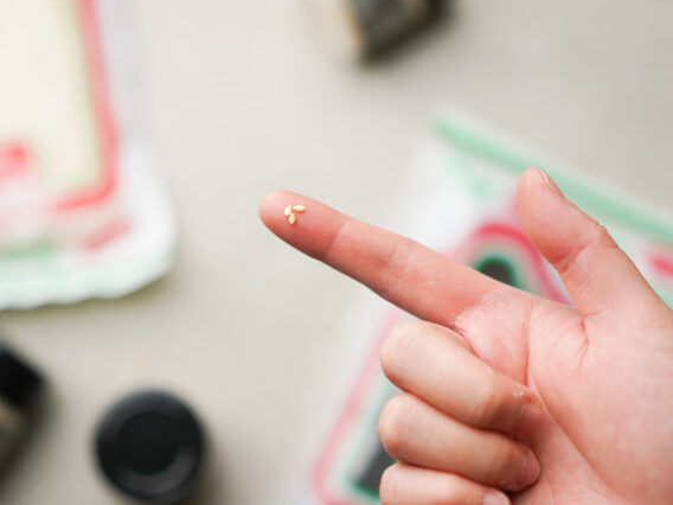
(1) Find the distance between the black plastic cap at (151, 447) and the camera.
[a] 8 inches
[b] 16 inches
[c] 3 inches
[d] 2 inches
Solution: [b]
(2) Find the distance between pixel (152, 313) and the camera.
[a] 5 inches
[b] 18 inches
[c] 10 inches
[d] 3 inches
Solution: [b]
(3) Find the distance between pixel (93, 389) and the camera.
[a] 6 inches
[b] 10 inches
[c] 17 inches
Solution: [c]
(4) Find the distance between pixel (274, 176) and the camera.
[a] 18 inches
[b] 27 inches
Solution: [a]
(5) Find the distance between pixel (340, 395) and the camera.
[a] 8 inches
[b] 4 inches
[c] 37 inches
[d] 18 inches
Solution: [d]
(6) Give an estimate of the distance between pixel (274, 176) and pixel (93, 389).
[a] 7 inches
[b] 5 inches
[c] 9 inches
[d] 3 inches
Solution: [b]
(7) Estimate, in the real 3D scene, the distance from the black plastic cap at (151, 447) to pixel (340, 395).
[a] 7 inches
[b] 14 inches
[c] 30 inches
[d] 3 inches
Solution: [d]
